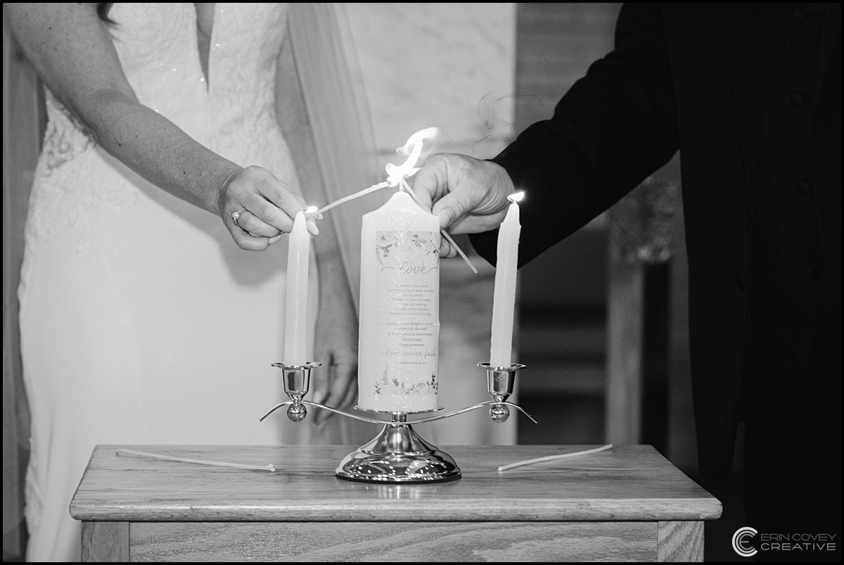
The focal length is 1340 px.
I'm curious how long the candle holder arm is. Reply in plain English.
Answer: Somewhere around 0.27 meters.
Jaw opening for the lit taper candle located at 505,286? Reply in plain English.
Answer: Somewhere near 0.02 meters.
Looking at this picture, how long is the wooden table top? Reply in plain English.
Answer: It measures roughly 0.60 meters.
Report the depth value at the candle holder arm. Reply in plain English.
Answer: 1.36 meters, roughly.
